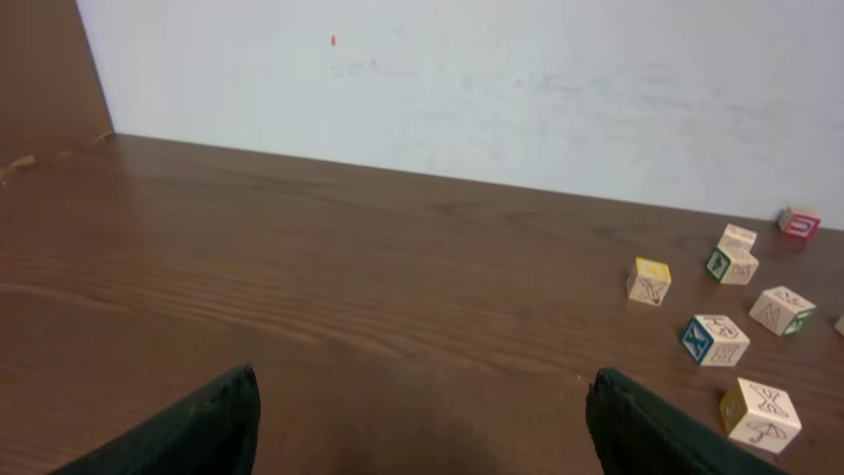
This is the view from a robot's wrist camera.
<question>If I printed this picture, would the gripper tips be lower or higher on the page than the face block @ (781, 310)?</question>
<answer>The gripper tips are lower in the picture.</answer>
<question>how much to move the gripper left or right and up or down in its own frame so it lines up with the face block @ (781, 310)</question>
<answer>The sideways and vertical offset from the gripper's axis to the face block @ (781, 310) is 31.6cm right and 15.1cm down.</answer>
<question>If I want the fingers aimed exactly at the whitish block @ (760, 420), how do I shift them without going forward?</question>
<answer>In the wrist camera view, aligning the jaws with the whitish block @ (760, 420) takes a move of 21.3cm right and 14.9cm down.</answer>
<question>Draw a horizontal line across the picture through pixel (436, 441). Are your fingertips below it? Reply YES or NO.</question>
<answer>NO.</answer>
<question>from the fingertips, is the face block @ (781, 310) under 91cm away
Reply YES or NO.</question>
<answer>YES</answer>
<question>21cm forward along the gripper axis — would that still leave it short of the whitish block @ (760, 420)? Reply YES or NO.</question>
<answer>NO</answer>
